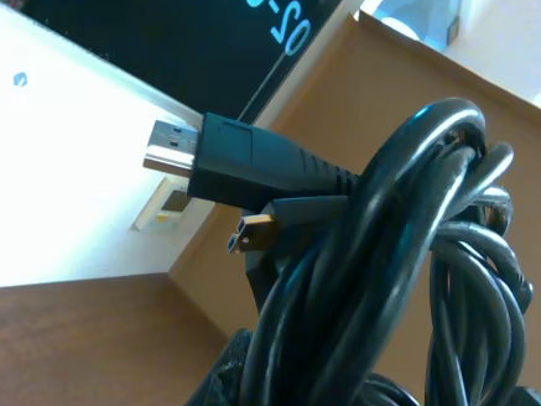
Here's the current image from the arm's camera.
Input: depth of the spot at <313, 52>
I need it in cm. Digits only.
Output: 97.5
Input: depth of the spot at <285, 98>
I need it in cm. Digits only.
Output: 99.1
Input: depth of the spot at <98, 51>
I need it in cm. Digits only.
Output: 58.4
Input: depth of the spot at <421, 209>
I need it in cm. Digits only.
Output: 7.7
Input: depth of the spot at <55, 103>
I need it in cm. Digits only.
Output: 53.7
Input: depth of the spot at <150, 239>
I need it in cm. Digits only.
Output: 90.5
